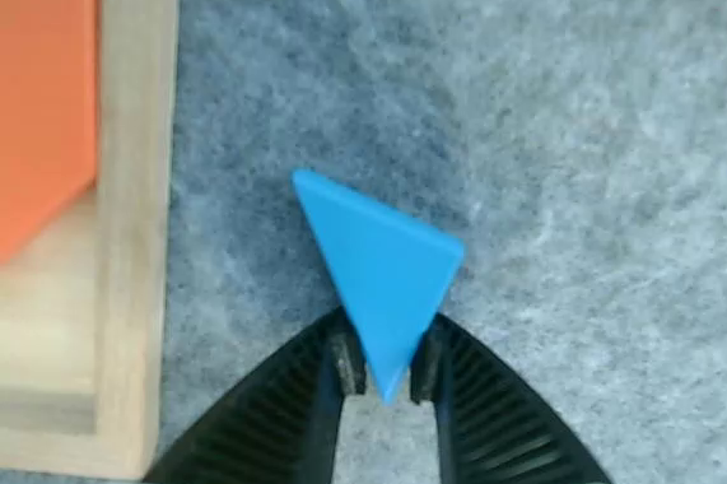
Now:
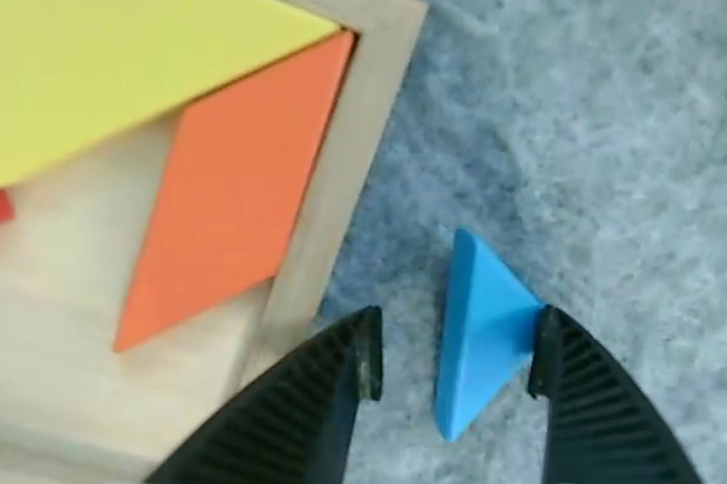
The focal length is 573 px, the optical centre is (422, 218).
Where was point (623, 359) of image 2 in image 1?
[518, 208]
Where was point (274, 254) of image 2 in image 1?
[84, 154]
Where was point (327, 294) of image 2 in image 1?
[174, 193]
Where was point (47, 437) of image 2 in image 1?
out of view
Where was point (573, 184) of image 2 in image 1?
[414, 17]
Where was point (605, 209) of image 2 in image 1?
[458, 40]
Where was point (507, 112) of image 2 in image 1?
out of view
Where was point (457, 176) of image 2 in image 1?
[279, 34]
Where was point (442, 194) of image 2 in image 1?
[268, 58]
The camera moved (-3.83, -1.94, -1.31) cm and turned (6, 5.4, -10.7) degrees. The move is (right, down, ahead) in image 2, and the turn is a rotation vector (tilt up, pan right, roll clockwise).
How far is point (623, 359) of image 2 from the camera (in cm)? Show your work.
Same point in image 1: (518, 208)
Lens distortion: small
Without the rotation = (518, 208) rotated by (-6, -5.4, 10.7) degrees = (458, 281)
Shift in x = 458 − 623 = -165 px
Pixels from centre = 458 − 422 = 36 px
Depth = (focal length × move right − pixels from centre × move ahead) / shift = (573 × (-3.83) − 36 × (-1.31)) / (-165) = (-2194.59 − (-47.16)) / (-165) = -2147.43 / (-165) = 13.0 cm
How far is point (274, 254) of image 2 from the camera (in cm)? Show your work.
Same point in image 1: (84, 154)
Lens distortion: small
Without the rotation = (84, 154) rotated by (-6, -5.4, 10.7) degrees = (25, 142)
Shift in x = 25 − 274 = -249 px
Pixels from centre = 25 − 422 = -397 px
Depth = (focal length × move right − pixels from centre × move ahead) / shift = (573 × (-3.83) − (-397) × (-1.31)) / (-249) = (-2194.59 − 520.07) / (-249) = -2714.66 / (-249) = 10.9 cm
